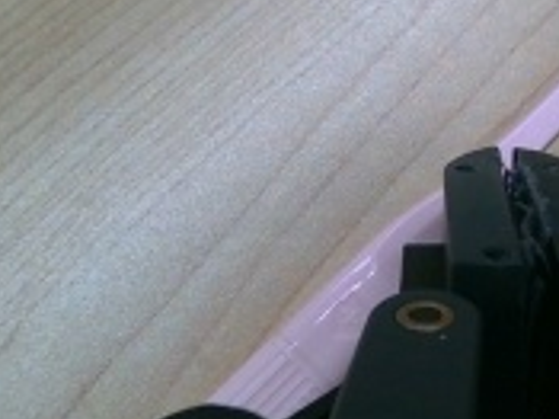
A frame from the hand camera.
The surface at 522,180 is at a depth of 0.092 m.
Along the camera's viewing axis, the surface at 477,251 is 0.076 m out.
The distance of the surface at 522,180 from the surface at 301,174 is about 0.038 m.
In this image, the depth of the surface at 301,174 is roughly 0.117 m.
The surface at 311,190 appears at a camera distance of 0.116 m.
